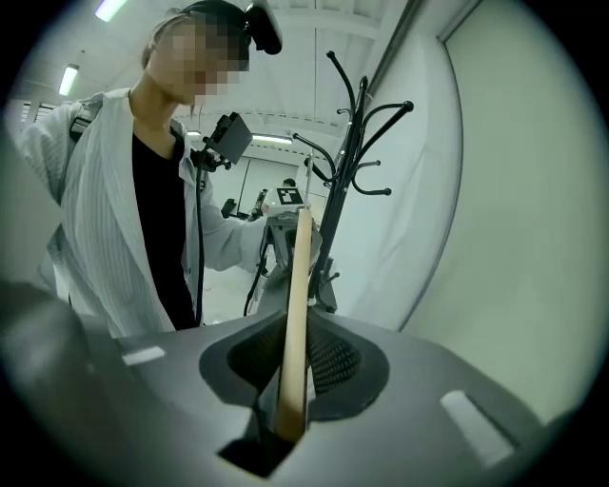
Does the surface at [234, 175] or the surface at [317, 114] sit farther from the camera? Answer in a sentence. Given the surface at [234, 175] and the surface at [317, 114], the farther one from the lens is the surface at [234, 175].
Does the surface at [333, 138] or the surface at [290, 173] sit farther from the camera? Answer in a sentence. Given the surface at [333, 138] and the surface at [290, 173], the farther one from the lens is the surface at [290, 173].
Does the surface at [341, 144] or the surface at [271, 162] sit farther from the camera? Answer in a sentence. Given the surface at [341, 144] and the surface at [271, 162], the farther one from the lens is the surface at [271, 162].
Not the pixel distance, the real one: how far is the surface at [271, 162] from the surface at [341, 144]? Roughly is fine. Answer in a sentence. The surface at [341, 144] lies at a distance from the surface at [271, 162] of about 2.2 m.
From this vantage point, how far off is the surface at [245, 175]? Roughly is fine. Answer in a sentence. From the lens, the surface at [245, 175] is about 3.7 m away.
